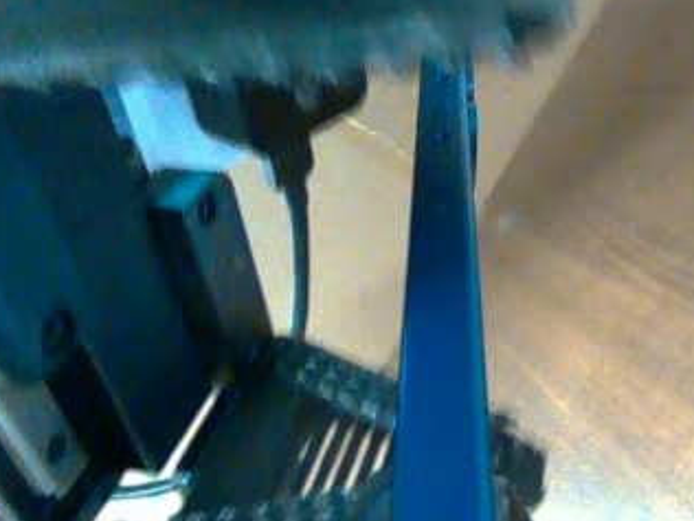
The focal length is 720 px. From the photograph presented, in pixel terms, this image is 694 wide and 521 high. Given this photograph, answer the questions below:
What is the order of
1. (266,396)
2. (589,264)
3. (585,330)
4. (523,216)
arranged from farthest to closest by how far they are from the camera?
(523,216) → (589,264) → (585,330) → (266,396)

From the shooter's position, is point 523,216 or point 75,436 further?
point 523,216

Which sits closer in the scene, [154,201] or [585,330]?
[154,201]

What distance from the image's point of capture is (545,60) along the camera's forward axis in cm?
79.2

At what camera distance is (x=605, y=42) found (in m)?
0.734

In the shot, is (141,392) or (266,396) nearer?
(141,392)

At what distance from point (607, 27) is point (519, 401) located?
44.9 centimetres

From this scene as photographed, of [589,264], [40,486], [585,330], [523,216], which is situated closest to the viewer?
[40,486]

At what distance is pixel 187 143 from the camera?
194 mm

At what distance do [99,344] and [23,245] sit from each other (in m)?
0.030

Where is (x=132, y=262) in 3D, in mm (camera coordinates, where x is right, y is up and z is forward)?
(-42, 0, 152)

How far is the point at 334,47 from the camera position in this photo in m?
0.080

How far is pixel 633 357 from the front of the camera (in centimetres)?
43.8

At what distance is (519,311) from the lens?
0.610m

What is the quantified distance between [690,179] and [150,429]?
1.427 ft

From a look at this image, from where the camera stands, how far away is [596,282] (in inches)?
20.53

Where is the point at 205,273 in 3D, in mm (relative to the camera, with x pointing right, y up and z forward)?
(-30, -3, 162)

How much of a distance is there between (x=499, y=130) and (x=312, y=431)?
68.3cm

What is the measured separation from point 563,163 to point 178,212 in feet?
1.937

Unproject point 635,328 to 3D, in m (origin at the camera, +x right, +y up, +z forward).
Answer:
(0.191, -0.045, 0.450)

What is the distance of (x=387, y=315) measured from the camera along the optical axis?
0.828 m

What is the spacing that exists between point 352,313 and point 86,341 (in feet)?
2.256

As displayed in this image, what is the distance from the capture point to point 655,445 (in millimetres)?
382
